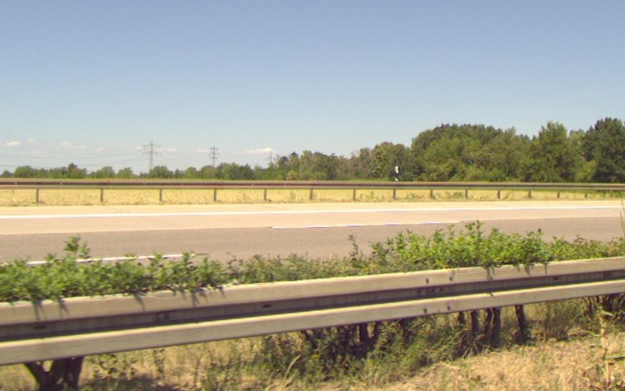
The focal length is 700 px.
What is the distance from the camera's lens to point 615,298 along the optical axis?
6.52 metres

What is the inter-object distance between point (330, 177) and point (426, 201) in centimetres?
378

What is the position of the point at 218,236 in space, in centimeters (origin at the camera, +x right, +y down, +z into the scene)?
(-181, 74, 1332)

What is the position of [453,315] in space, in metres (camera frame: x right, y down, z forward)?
(1.15, 0.95, 5.89)

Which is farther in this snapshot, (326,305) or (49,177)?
(49,177)

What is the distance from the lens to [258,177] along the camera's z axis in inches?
978

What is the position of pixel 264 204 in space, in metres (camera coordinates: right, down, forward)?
(-1.49, 0.26, 21.27)

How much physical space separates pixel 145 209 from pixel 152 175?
4.24 metres

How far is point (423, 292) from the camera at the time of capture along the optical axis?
4.93 metres

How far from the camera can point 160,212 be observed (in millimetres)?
17861

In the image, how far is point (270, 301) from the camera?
14.1 ft

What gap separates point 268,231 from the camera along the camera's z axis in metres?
14.4

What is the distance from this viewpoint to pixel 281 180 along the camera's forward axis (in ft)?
83.1

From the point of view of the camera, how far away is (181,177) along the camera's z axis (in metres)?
23.3

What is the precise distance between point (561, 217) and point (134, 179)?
42.6ft

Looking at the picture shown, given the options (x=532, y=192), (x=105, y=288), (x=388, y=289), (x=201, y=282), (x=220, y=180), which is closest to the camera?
(x=105, y=288)

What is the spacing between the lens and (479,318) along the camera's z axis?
18.5 feet

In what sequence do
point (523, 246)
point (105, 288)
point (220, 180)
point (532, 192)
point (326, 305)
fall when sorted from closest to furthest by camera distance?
point (105, 288) < point (326, 305) < point (523, 246) < point (220, 180) < point (532, 192)

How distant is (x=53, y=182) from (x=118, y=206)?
3342mm

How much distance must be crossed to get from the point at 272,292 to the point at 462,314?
212cm

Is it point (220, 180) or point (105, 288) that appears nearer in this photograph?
point (105, 288)

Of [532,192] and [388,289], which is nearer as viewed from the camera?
[388,289]

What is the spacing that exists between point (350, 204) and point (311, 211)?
3.12 metres
